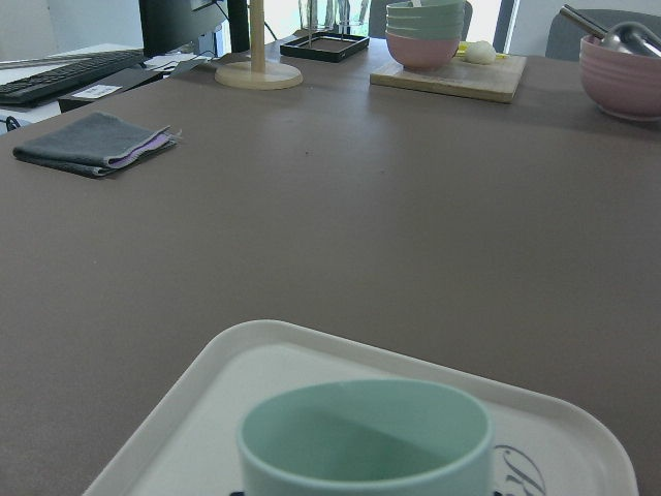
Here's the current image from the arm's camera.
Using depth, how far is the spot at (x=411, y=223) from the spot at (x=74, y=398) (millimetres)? 289 millimetres
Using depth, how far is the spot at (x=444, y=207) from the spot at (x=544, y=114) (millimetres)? 380 millimetres
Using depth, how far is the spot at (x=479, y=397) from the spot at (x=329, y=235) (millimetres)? 191 millimetres
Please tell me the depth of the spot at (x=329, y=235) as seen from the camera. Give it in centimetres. 40.6 centimetres
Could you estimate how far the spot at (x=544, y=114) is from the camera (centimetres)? 72.3 centimetres
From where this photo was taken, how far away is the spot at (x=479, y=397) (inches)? 10.3 inches
